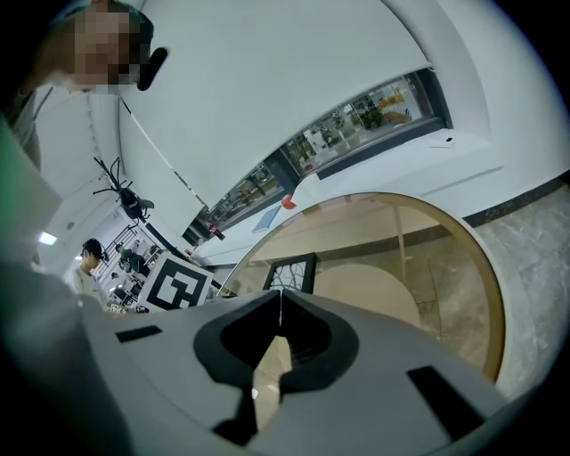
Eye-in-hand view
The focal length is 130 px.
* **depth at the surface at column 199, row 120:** 606 millimetres
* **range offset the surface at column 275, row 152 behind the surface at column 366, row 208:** 398 millimetres
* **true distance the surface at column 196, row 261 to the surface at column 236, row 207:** 1424 millimetres
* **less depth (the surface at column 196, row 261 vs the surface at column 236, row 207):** The surface at column 236, row 207
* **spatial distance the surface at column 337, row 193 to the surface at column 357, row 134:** 631 millimetres
